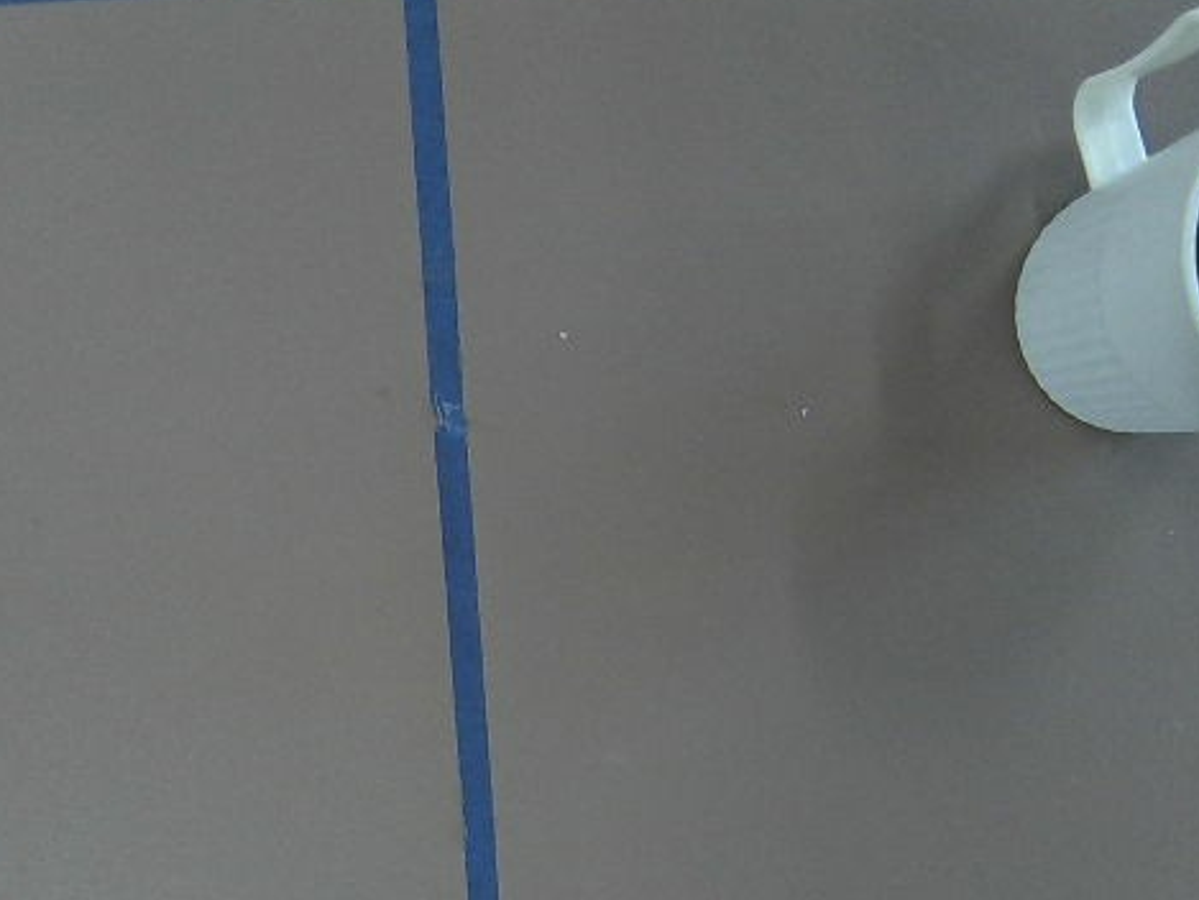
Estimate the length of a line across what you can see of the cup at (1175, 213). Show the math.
Real size ≈ 10.9 cm
Endpoints: (1175, 21), (1175, 433)
Size in the image = 433 - 21 = 412 px
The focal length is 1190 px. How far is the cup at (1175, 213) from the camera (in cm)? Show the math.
Depth = focal length · real size / size in the image = 1190 · 10.9 / 412 = 31.5 cm
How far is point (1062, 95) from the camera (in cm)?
36.5
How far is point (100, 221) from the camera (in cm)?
35.9
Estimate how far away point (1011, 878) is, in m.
0.38
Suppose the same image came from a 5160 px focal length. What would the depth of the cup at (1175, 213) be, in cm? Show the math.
Depth = focal length · real size / size in the image = 5160 · 10.9 / 412 = 136.5 cm
